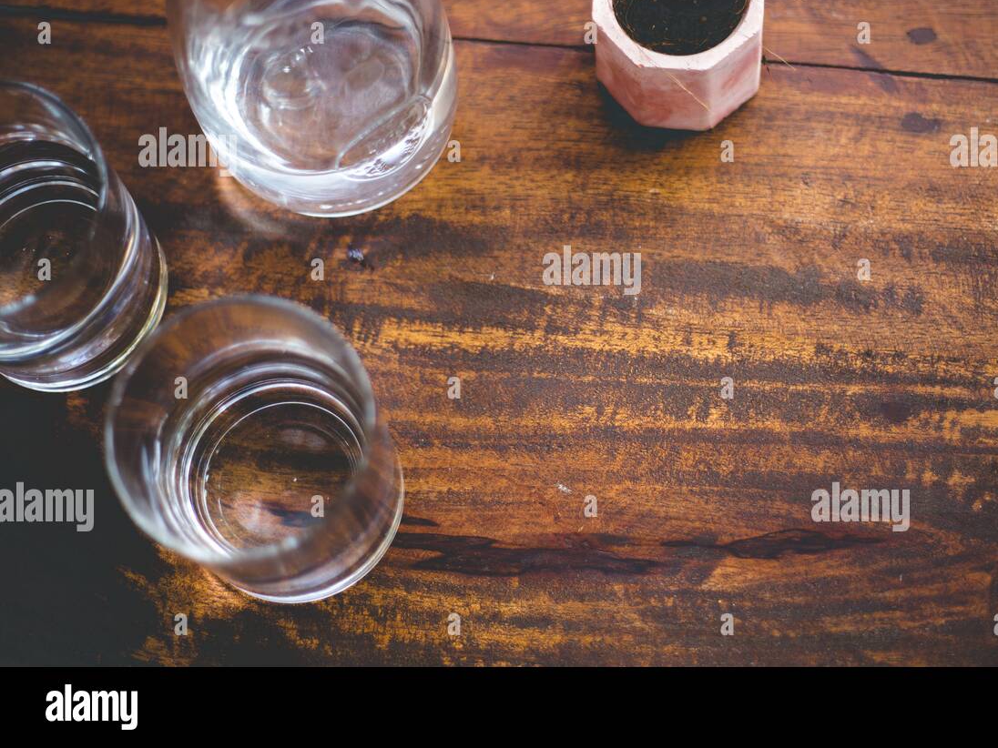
Prompt: From the camera, how far is the drinking glass located at column 255, row 449 in cm?
Response: The camera is 46.2 cm from the drinking glass located at column 255, row 449.

Prompt: the depth at the glass rim located at column 257, row 550 in cm?
Response: Around 37.9 cm.

Prompt: Now find how far the drinking glass located at column 255, row 449 is from the glass rim located at column 257, row 550. Give it in cm.
Response: I get 8.8 cm.

Prompt: The spot at column 931, row 589 — depth in cm?
Response: Its depth is about 46.6 cm.

Prompt: Tell me the distance from the camera to the spot at column 544, row 293. Give it in cm.
Response: Close to 47.1 cm.

Prompt: Distance of the spot at column 648, row 569 relative to the spot at column 474, row 12 in cm?
Response: Roughly 20.5 cm.

